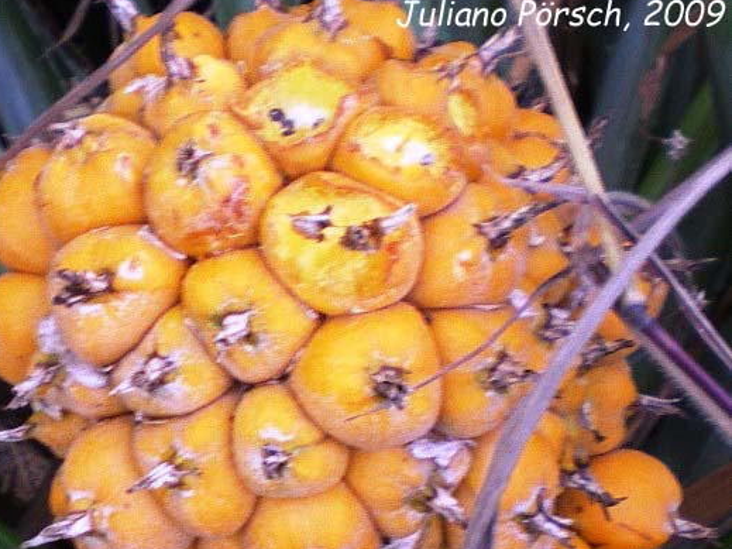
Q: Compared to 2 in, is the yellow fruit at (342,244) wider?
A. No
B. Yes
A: A.
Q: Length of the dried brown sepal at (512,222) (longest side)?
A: 0.6 in
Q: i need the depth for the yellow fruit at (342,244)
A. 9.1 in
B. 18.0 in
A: A.
